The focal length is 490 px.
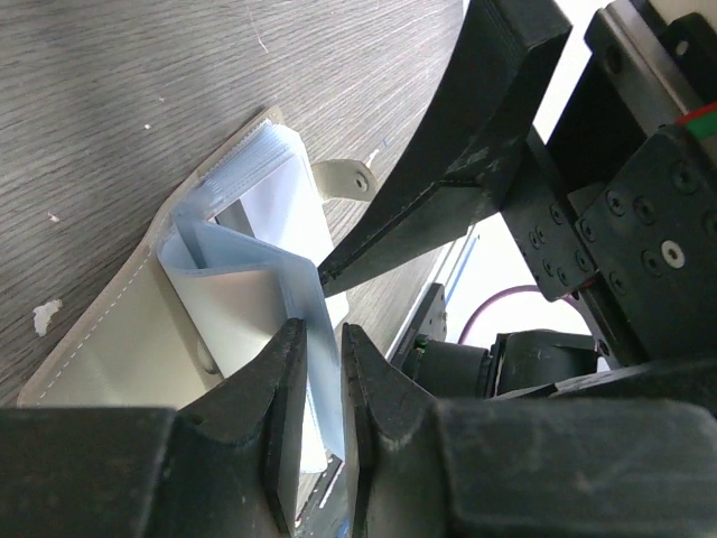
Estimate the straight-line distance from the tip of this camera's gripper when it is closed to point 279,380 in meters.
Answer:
0.057

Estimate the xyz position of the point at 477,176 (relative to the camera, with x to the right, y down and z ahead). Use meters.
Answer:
(0.034, -0.027, 0.142)

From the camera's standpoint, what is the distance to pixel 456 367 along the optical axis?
393 millimetres

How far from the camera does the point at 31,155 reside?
0.398 ft

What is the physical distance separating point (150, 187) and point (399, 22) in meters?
0.262

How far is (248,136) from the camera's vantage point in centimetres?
19.7

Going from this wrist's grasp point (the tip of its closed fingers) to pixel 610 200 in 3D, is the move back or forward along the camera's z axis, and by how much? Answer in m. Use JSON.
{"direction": "back", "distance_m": 0.038}

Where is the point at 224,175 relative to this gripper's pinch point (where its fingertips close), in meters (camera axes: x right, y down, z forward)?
(-0.039, -0.054, 0.029)

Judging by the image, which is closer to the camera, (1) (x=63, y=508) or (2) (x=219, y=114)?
(1) (x=63, y=508)

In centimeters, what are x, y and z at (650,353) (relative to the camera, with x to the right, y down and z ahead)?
(6.9, 2.0, 11.9)

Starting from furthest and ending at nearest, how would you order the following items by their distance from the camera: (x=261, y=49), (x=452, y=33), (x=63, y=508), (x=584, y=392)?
(x=452, y=33) → (x=261, y=49) → (x=584, y=392) → (x=63, y=508)

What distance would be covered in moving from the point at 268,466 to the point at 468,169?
9.8 centimetres

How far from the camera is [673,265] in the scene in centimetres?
9.8

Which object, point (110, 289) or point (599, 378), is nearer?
point (599, 378)

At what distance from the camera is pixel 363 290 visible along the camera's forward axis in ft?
1.082

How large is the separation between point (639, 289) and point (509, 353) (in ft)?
0.897

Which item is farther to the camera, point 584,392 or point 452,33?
point 452,33

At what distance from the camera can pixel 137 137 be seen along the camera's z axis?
0.152 metres

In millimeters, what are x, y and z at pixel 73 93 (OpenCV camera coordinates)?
(-80, -49, 130)

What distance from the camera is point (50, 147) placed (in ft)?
0.414

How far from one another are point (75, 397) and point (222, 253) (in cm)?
6.1

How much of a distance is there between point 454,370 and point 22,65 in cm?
34.5

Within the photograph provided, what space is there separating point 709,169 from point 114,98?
0.149 m

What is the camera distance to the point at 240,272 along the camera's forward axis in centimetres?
14.0

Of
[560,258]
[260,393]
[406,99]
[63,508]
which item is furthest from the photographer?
[406,99]

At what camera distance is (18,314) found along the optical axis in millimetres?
121

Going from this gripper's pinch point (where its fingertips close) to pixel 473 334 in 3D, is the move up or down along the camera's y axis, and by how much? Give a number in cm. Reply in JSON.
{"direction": "down", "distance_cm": 5.7}
